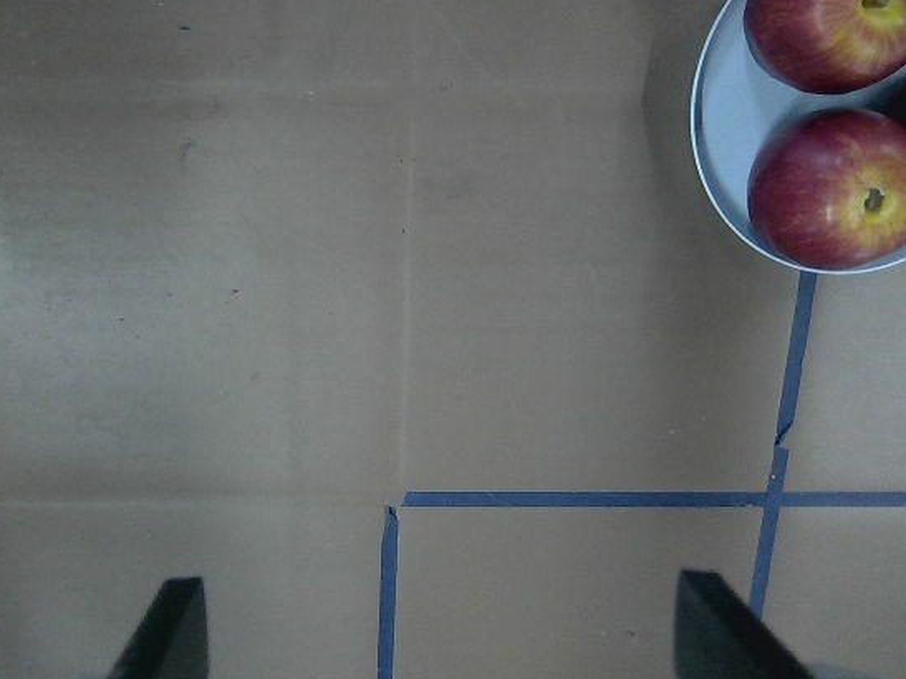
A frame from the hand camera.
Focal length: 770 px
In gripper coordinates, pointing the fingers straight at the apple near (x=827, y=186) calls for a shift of 19.8cm to the right and 9.8cm up.
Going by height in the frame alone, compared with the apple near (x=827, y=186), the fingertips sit lower.
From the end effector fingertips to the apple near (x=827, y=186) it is 30.9cm.
